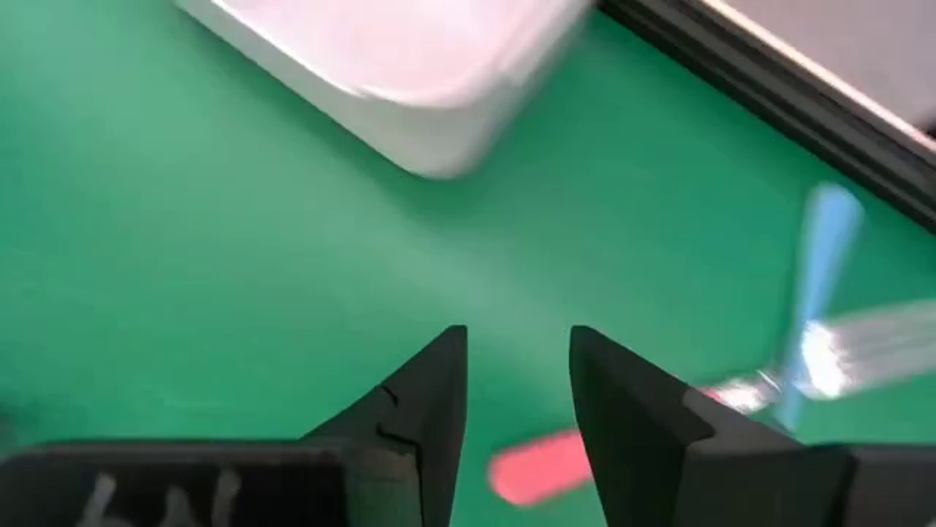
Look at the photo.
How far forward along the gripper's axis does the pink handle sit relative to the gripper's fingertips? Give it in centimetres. 5.3
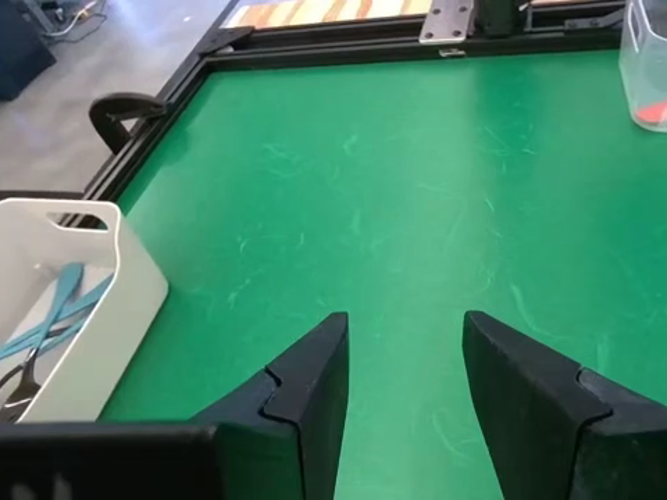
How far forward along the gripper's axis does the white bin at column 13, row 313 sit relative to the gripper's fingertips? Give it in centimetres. 23.3
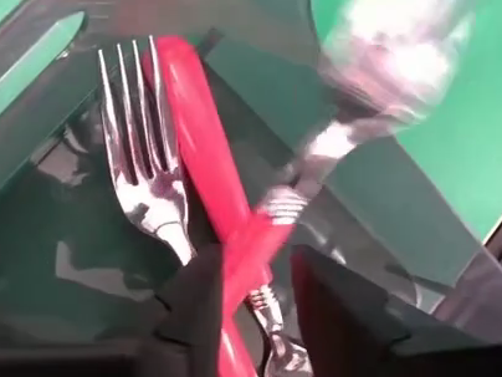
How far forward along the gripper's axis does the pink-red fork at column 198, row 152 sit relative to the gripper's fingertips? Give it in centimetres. 4.3
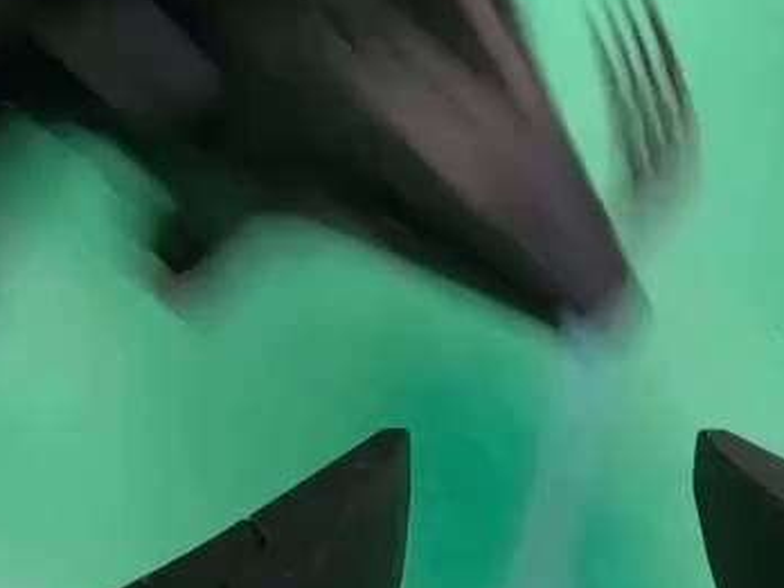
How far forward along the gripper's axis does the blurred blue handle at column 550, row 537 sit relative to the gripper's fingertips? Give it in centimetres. 8.7
